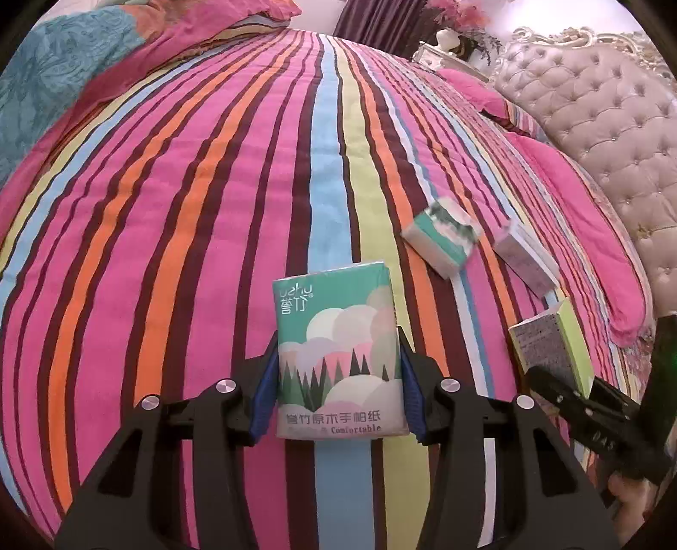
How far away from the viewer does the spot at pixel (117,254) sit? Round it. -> The picture puts the spot at pixel (117,254) at a depth of 13cm.
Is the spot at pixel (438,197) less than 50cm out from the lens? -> yes
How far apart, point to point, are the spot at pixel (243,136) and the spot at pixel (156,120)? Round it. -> The real-world distance between the spot at pixel (243,136) and the spot at pixel (156,120) is approximately 12cm.
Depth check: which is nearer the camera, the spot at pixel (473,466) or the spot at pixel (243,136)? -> From the camera's viewpoint, the closer of the spot at pixel (473,466) and the spot at pixel (243,136) is the spot at pixel (473,466).
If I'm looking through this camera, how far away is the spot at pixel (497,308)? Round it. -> From the lens, the spot at pixel (497,308) is about 20cm away.
